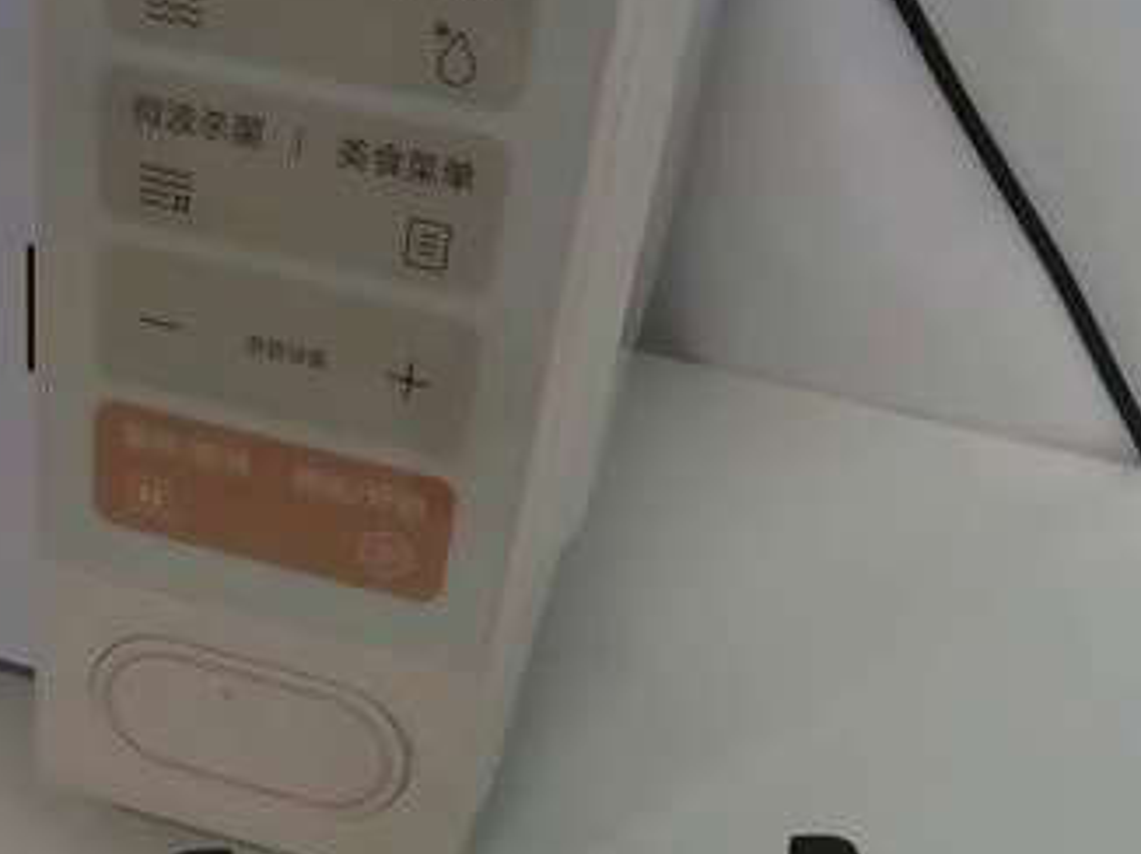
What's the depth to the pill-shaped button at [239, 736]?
~9.6 in

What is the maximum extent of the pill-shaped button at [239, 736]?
~2.3 in

